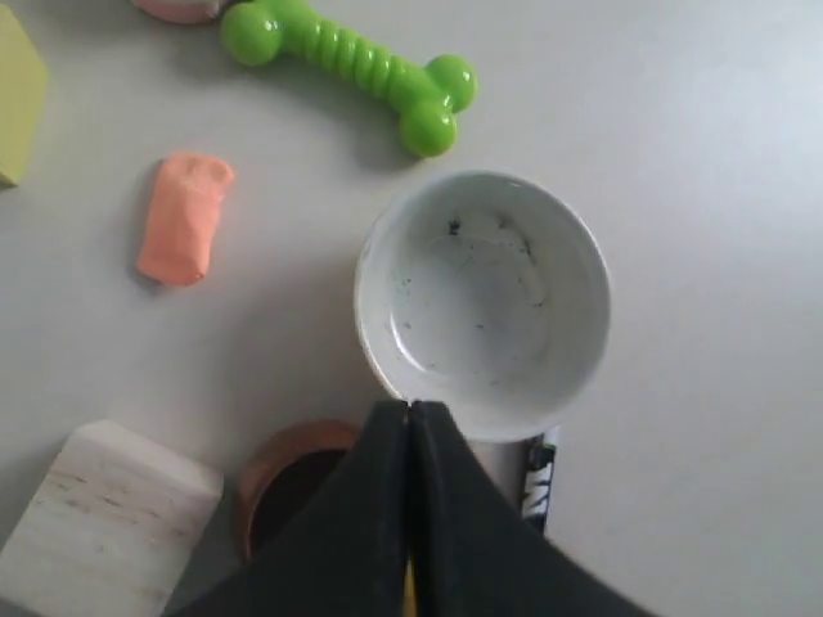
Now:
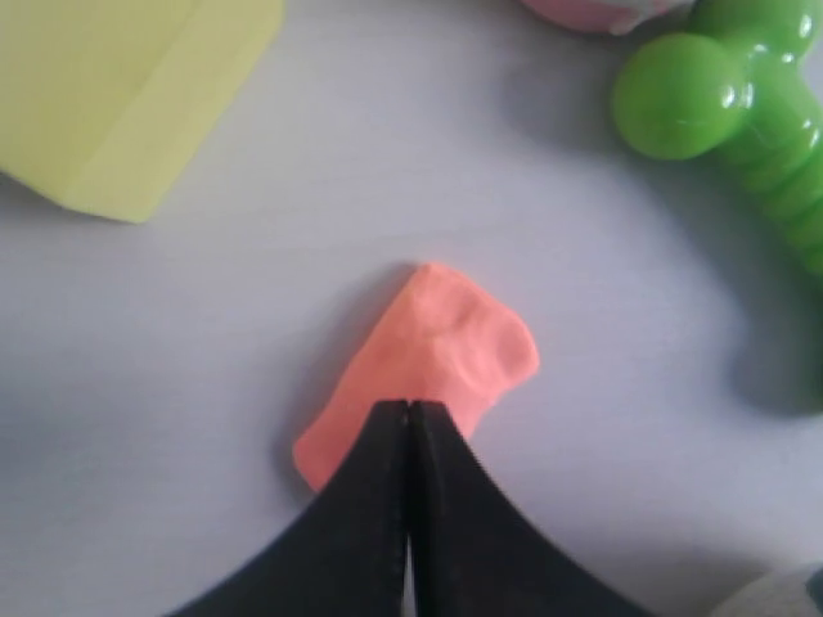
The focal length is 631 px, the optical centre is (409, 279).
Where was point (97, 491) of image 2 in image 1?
[45, 316]
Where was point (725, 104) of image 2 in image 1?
[268, 28]
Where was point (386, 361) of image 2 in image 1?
[160, 200]
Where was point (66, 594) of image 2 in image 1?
[48, 370]
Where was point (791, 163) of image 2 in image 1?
[314, 43]
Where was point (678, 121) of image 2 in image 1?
[249, 43]
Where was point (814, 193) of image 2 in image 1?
[332, 52]
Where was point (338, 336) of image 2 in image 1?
[139, 205]
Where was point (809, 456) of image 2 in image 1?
[417, 184]
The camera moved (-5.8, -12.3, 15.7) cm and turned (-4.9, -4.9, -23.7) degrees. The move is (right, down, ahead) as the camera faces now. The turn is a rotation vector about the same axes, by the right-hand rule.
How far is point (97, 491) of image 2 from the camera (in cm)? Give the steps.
In image 1: (45, 316)
Lens distortion: small
Without the rotation = (45, 316) rotated by (4.9, 4.9, 23.7) degrees = (136, 130)
Disparity in y = 130 - 491 = -361 px
Pixels from centre = 130 - 279 = -149 px
Depth = (focal length * move down - pixels from centre * move ahead) / disparity = (631 * (-12.3) - (-149) * 15.7) / (-361) = (-7761.3 - (-2339.3)) / (-361) = -5422 / (-361) = 15.0 cm
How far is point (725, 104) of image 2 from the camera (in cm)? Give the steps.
In image 1: (268, 28)
Lens distortion: small
Without the rotation = (268, 28) rotated by (4.9, 4.9, 23.7) degrees = (445, -59)
Disparity in x = 445 - 725 = -280 px
Pixels from centre = 445 - 409 = 36 px
Depth = (focal length * move right - pixels from centre * move ahead) / disparity = (631 * (-5.8) - 36 * 15.7) / (-280) = (-3659.8 - 565.2) / (-280) = -4225 / (-280) = 15.1 cm
